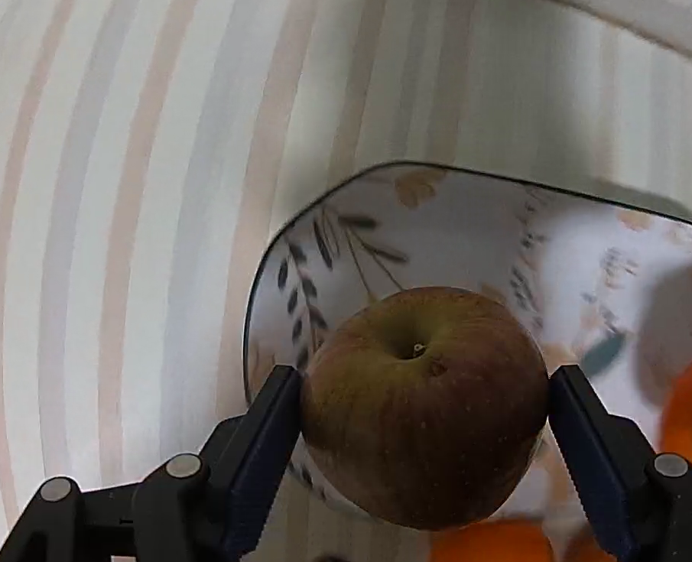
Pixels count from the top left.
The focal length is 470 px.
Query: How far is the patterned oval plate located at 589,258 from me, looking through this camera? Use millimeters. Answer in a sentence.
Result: Along the camera's viewing axis, the patterned oval plate located at 589,258 is 211 mm out.
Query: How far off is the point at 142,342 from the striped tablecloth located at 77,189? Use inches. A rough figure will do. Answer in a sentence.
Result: The segment joining the striped tablecloth located at 77,189 and the point at 142,342 has a length of 3 in.
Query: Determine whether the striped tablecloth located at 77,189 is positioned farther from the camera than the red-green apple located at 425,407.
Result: Yep.
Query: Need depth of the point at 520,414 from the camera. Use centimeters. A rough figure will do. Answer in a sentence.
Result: Measured from the camera, the point at 520,414 is 9 cm away.
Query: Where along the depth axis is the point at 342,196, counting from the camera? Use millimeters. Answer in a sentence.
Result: The point at 342,196 has a depth from the camera of 187 mm.
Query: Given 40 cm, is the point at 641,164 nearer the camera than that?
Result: Yep.
